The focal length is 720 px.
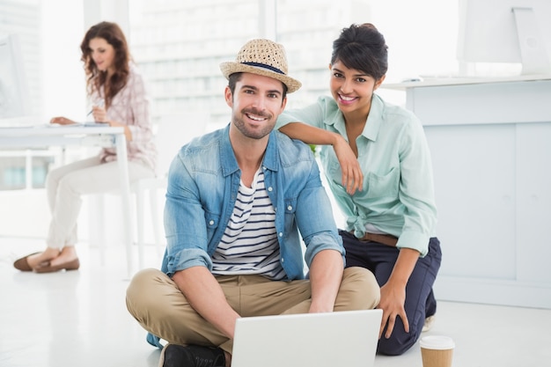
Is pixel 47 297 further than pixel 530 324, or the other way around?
pixel 47 297

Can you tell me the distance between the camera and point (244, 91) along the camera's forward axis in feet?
6.22

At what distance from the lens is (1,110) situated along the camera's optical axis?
11.2 feet

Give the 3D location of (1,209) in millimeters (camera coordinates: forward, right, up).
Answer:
(5637, -2159, -201)

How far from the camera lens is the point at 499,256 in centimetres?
284

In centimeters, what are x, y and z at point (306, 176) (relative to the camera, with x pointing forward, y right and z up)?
(201, 9, 2)

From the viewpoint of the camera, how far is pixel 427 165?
7.25 ft

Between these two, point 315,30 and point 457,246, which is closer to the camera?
point 457,246

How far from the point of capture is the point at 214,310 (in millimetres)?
1772

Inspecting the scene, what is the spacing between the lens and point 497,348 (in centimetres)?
221

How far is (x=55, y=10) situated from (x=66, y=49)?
0.99 ft

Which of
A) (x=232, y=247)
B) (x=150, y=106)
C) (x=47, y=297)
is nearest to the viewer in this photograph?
(x=232, y=247)

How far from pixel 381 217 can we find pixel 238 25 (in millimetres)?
2505

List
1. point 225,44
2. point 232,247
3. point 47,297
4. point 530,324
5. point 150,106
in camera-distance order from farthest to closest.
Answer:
point 225,44 > point 150,106 > point 47,297 > point 530,324 > point 232,247

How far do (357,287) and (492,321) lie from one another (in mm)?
922

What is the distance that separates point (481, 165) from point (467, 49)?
480 millimetres

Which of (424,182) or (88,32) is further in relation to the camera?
(88,32)

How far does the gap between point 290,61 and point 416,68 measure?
0.84m

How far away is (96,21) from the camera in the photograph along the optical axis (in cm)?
475

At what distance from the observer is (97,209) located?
4074mm

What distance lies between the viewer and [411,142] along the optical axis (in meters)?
2.21

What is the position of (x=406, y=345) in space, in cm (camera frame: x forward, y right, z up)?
(216, 40, -49)

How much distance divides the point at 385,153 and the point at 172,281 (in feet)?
2.59
